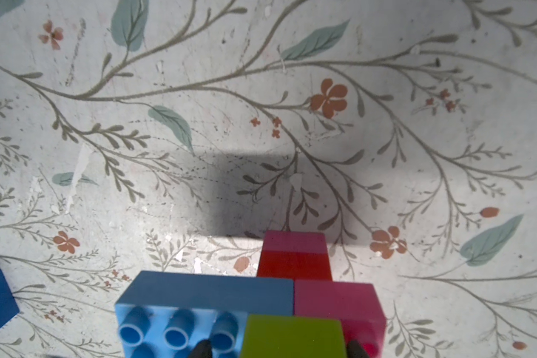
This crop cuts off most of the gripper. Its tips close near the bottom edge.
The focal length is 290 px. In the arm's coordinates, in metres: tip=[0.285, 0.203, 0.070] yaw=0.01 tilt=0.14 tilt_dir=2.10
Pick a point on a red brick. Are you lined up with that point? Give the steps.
Red brick: pixel (293, 265)
Going straight down, the gripper lands at: (283, 355)
Offset right in the picture ≈ 0.002 m
Offset up in the picture ≈ 0.009 m
Picture right, in the arm's axes = (cos(yaw), sin(yaw)) = (cos(0.01), sin(0.01)) = (1.000, 0.010)
Picture up, in the arm's axes = (-sin(yaw), cos(yaw)) = (-0.010, 1.000)
Move = offset right * picture right + offset up * picture up = 0.002 * (1.000, 0.010) + 0.009 * (-0.010, 1.000) = (0.002, 0.009) m
Goal = tip + move = (0.285, 0.203) + (0.002, 0.009) = (0.287, 0.212) m
Length of the move = sqrt(0.002^2 + 0.009^2) = 0.009 m
Lined up (within 0.02 m)? 0.009 < 0.02, so yes
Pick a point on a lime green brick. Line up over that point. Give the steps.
Lime green brick: pixel (293, 354)
Going straight down, the gripper lands at: (283, 355)
Offset right in the picture ≈ 0.004 m
Offset up in the picture ≈ 0.011 m
Picture right, in the arm's axes = (cos(yaw), sin(yaw)) = (cos(0.01), sin(0.01)) = (1.000, 0.010)
Picture up, in the arm's axes = (-sin(yaw), cos(yaw)) = (-0.010, 1.000)
Move = offset right * picture right + offset up * picture up = 0.004 * (1.000, 0.010) + 0.011 * (-0.010, 1.000) = (0.004, 0.011) m
Goal = tip + move = (0.285, 0.203) + (0.004, 0.011) = (0.289, 0.214) m
Length of the move = sqrt(0.004^2 + 0.011^2) = 0.012 m
Lined up before the move (within 0.02 m)? 0.012 < 0.02, so yes
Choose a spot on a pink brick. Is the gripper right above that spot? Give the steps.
Pink brick: pixel (339, 305)
Going straight down, the gripper lands at: (283, 355)
Offset right in the picture ≈ 0.020 m
Offset up in the picture ≈ 0.009 m
Picture right, in the arm's axes = (cos(yaw), sin(yaw)) = (cos(0.01), sin(0.01)) = (1.000, 0.010)
Picture up, in the arm's axes = (-sin(yaw), cos(yaw)) = (-0.010, 1.000)
Move = offset right * picture right + offset up * picture up = 0.020 * (1.000, 0.010) + 0.009 * (-0.010, 1.000) = (0.020, 0.009) m
Goal = tip + move = (0.285, 0.203) + (0.020, 0.009) = (0.305, 0.212) m
Length of the move = sqrt(0.020^2 + 0.009^2) = 0.022 m
Lined up (within 0.02 m)? 0.022 >= 0.02, so no
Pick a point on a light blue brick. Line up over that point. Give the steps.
Light blue brick: pixel (172, 336)
Going straight down, the gripper lands at: (283, 355)
Offset right in the picture ≈ -0.039 m
Offset up in the picture ≈ 0.001 m
Picture right, in the arm's axes = (cos(yaw), sin(yaw)) = (cos(0.01), sin(0.01)) = (1.000, 0.010)
Picture up, in the arm's axes = (-sin(yaw), cos(yaw)) = (-0.010, 1.000)
Move = offset right * picture right + offset up * picture up = -0.039 * (1.000, 0.010) + 0.001 * (-0.010, 1.000) = (-0.039, 0.001) m
Goal = tip + move = (0.285, 0.203) + (-0.039, 0.001) = (0.246, 0.204) m
Length of the move = sqrt((-0.039)^2 + 0.001^2) = 0.039 m
Lined up before the move (within 0.02 m)? 0.039 >= 0.02, so no
